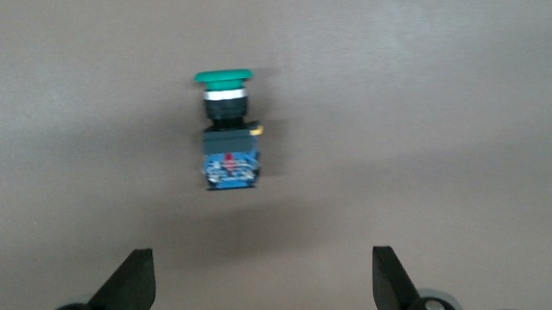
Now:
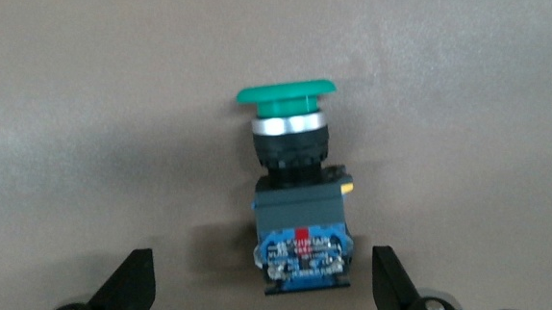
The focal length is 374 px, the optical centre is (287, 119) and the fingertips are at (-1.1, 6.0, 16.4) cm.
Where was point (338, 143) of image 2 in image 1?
[256, 107]
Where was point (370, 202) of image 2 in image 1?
[277, 144]
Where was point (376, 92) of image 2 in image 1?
[282, 77]
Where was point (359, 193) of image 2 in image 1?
[269, 138]
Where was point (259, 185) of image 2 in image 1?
[206, 129]
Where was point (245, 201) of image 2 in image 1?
[200, 140]
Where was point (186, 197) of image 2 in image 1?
[164, 137]
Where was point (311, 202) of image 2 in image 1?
[234, 139]
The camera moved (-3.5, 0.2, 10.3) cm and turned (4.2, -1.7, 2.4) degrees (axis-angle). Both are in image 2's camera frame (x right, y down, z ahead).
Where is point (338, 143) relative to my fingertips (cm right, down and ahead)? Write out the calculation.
In image 1: (256, 107)
Lens distortion: small
With the camera's turn undone = (256, 107) rotated by (-4.2, 1.7, -2.4) degrees = (267, 135)
Parallax in x = 267 - 338 = -71 px
Pixels from centre = 267 - 287 = -20 px
Depth = (focal length * move right - pixels from centre * move ahead) / parallax = (374 * (-3.5) - (-20) * 10.3) / (-71) = (-1309 - (-206)) / (-71) = -1103 / (-71) = 15.5 cm
Right of the camera = (x - centre x) * depth / focal length = (338 - 287) * 15.5 / 374 = 2.1 cm
Down from the camera = (y - centre y) * depth / focal length = (143 - 119) * 15.5 / 374 = 1.0 cm
From the fingertips = (right, down, depth) - fingertips = (2.1, 1.0, 15.5) - (-1.1, 6.0, 16.4) = (3.2, -5.0, -0.9) cm
Would closing now pinch that exact spot? no
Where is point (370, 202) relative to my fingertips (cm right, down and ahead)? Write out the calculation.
In image 1: (277, 144)
Lens distortion: small
With the camera's turn undone = (277, 144) rotated by (-4.2, 1.7, -2.4) degrees = (290, 172)
Parallax in x = 290 - 370 = -80 px
Pixels from centre = 290 - 287 = 3 px
Depth = (focal length * move right - pixels from centre * move ahead) / parallax = (374 * (-3.5) - 3 * 10.3) / (-80) = (-1309 - 30.9) / (-80) = -1339.9 / (-80) = 16.7 cm
Right of the camera = (x - centre x) * depth / focal length = (370 - 287) * 16.7 / 374 = 3.7 cm
Down from the camera = (y - centre y) * depth / focal length = (202 - 119) * 16.7 / 374 = 3.7 cm
From the fingertips = (right, down, depth) - fingertips = (3.7, 3.7, 16.7) - (-1.1, 6.0, 16.4) = (4.8, -2.3, 0.3) cm
Would closing now pinch that exact spot? no
